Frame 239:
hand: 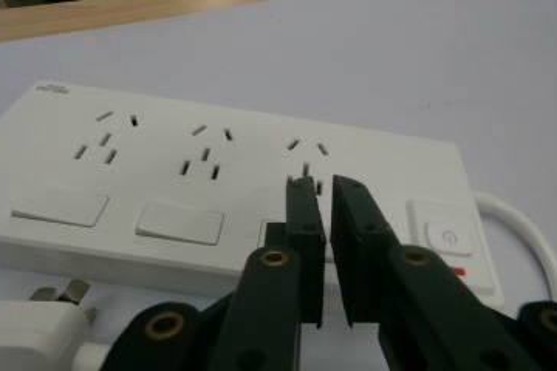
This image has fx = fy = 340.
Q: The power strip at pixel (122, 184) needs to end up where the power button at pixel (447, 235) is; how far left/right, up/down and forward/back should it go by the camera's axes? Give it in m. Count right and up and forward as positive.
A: (0.127, -0.020, -0.001)
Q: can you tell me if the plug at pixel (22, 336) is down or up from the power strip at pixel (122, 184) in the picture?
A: down
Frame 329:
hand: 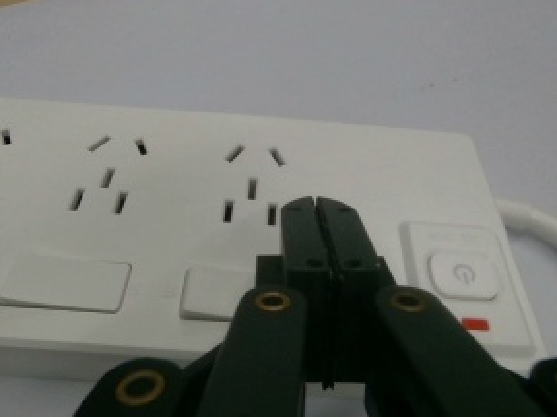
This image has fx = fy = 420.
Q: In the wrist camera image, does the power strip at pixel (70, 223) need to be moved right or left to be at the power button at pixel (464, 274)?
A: right
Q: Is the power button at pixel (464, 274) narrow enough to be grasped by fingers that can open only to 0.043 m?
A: yes
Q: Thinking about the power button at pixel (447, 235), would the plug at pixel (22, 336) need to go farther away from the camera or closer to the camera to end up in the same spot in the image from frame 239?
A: farther
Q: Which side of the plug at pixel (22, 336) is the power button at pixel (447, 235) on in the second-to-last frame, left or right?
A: right
